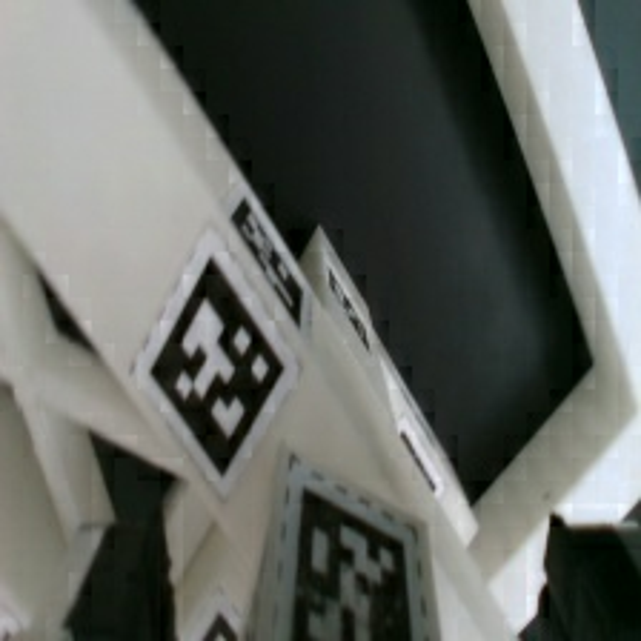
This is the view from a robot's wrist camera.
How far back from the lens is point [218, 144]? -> 120 millimetres.
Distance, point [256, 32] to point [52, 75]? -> 99 millimetres.
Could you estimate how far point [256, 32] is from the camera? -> 177 millimetres.
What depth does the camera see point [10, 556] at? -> 110 millimetres.
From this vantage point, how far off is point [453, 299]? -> 197 millimetres.
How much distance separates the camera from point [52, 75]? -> 89 millimetres.
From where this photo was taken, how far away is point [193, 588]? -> 112 millimetres.
